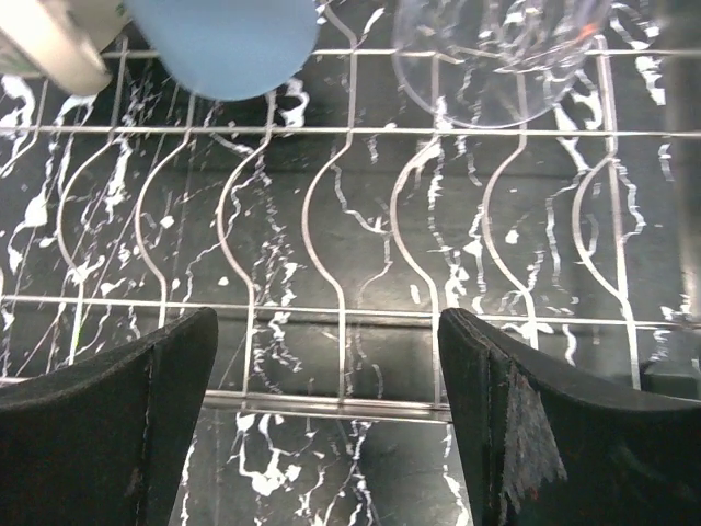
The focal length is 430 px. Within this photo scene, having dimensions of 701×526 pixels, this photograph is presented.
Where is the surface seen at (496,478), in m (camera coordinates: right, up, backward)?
(0.034, -0.049, -0.098)

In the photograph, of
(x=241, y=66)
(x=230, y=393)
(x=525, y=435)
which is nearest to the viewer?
(x=525, y=435)

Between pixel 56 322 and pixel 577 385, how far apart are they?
0.839 ft

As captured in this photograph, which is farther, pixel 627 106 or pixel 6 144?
pixel 6 144

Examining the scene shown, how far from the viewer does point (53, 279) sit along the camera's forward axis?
23.9cm

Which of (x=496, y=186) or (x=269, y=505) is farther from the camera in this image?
(x=496, y=186)

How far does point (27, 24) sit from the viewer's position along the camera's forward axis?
0.142 m

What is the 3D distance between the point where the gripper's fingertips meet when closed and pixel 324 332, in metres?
0.076

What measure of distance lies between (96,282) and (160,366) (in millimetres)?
165

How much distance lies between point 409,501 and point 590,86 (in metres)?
0.242

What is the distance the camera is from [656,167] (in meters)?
0.229

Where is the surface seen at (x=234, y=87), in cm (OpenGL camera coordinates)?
(-5.5, 8.5, -20.2)

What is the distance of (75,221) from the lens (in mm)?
245

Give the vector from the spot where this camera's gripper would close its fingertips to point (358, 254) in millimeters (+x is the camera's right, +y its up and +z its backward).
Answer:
(12, 23, -81)

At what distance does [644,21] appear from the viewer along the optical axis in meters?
0.246

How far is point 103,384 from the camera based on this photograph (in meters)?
0.079

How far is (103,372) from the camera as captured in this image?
8.5 centimetres

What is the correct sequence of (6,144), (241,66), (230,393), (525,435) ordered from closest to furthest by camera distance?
(525,435), (241,66), (230,393), (6,144)

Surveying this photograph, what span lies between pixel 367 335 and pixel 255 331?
2.30 inches

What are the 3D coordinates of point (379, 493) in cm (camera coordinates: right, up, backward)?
(1.4, -10.9, -20.6)

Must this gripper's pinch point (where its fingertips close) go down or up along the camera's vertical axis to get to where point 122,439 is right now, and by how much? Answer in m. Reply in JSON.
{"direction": "down", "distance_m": 0.018}

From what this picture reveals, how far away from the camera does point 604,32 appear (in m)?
0.246

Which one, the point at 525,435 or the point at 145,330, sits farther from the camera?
the point at 145,330

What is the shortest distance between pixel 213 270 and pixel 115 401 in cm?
15.6

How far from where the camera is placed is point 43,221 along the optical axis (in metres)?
0.246

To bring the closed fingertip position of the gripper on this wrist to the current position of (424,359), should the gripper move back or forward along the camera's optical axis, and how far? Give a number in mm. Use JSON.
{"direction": "forward", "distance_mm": 68}

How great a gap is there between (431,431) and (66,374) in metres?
0.169
